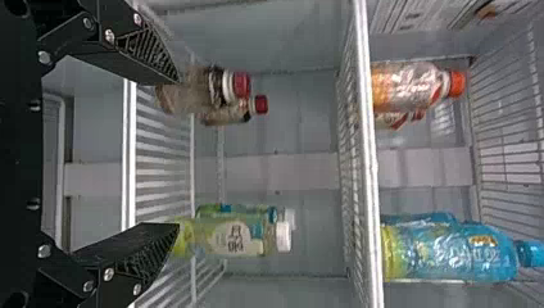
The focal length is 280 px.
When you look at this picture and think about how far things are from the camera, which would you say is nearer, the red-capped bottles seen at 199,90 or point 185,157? the red-capped bottles seen at 199,90
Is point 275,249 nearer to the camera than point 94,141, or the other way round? point 275,249
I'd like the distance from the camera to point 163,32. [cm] 43.0 cm
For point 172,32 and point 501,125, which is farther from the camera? point 501,125
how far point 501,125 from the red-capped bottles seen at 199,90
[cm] 55.7 cm
